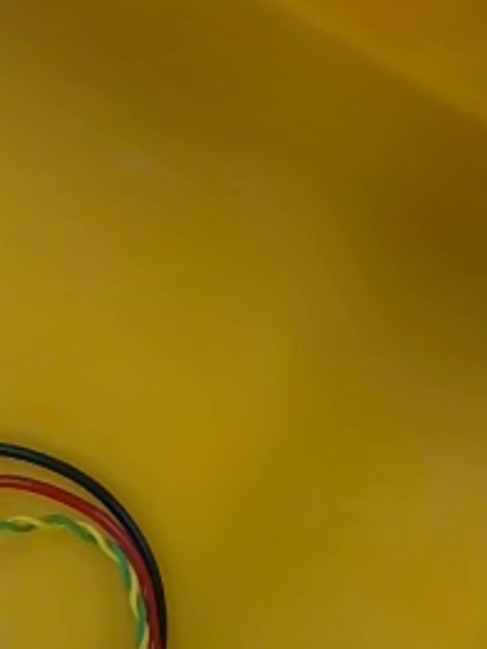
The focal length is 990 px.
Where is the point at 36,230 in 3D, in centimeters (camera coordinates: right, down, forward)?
(-3.0, -1.3, 14.5)

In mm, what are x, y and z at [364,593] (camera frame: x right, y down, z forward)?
(20, 43, 156)

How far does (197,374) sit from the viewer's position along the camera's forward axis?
15.0 cm

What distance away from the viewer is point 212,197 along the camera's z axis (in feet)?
0.482

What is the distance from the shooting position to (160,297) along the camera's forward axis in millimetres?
148

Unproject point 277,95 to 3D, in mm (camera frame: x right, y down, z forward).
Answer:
(4, -31, 146)

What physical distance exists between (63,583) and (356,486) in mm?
49

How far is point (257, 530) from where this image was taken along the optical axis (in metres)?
0.153

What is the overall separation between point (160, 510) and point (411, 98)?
71mm

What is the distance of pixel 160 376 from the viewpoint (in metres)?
0.149

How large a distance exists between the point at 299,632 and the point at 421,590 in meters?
0.021

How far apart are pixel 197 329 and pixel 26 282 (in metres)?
0.026

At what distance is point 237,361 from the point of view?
0.492 feet

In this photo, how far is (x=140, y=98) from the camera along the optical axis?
0.144m

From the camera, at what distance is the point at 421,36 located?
0.462 ft

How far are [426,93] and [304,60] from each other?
0.058 feet

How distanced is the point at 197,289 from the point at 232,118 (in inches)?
0.96

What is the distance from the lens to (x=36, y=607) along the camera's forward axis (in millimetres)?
152
